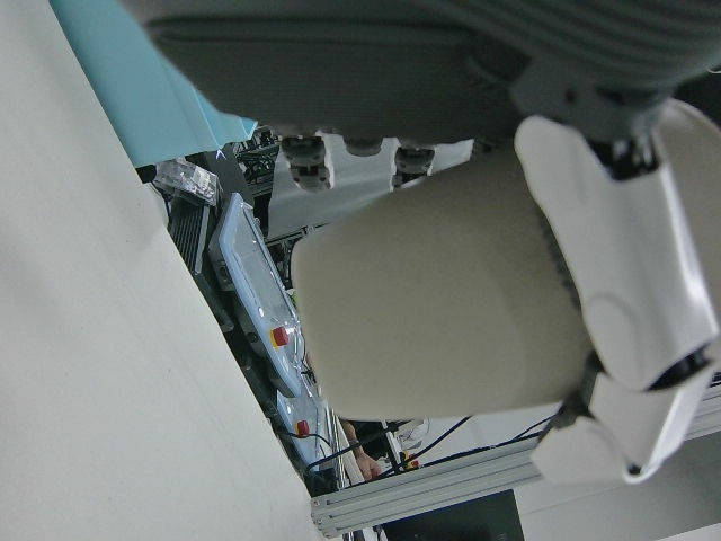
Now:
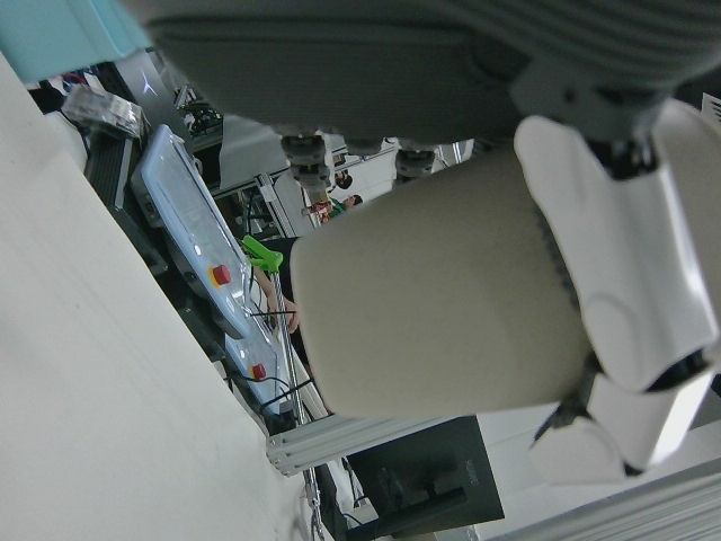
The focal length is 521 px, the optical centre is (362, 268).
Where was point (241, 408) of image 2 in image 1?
[291, 468]
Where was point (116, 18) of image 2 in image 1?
[222, 118]
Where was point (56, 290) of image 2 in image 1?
[154, 356]
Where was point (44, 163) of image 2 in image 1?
[148, 240]
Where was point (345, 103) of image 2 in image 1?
on the gripper
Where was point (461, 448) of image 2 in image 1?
[497, 519]
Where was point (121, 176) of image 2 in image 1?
[199, 242]
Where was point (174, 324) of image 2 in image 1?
[239, 384]
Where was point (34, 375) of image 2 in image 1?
[135, 438]
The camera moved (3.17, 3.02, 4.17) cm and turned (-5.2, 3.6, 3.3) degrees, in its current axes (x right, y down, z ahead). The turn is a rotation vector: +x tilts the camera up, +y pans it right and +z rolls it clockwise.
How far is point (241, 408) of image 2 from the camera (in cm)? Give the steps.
Same point in image 1: (291, 468)
Lens distortion: small
With the camera's turn undone = (291, 468) rotated by (5.2, -3.6, -3.3) degrees = (270, 422)
Parallax in x = 270 − 241 = 29 px
Pixels from centre = 270 − 362 = -92 px
Depth = (focal length × move right − pixels from centre × move ahead) / parallax = (521 × 3.17 − (-92) × 4.17) / 29 = (1651.57 − (-383.64)) / 29 = 2035.21 / 29 = 70.2 cm
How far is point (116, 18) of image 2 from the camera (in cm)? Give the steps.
Same point in image 1: (222, 118)
Lens distortion: small
With the camera's turn undone = (222, 118) rotated by (5.2, -3.6, -3.3) degrees = (171, 71)
Parallax in x = 171 − 116 = 55 px
Pixels from centre = 171 − 362 = -191 px
Depth = (focal length × move right − pixels from centre × move ahead) / parallax = (521 × 3.17 − (-191) × 4.17) / 55 = (1651.57 − (-796.47)) / 55 = 2448.04 / 55 = 44.5 cm
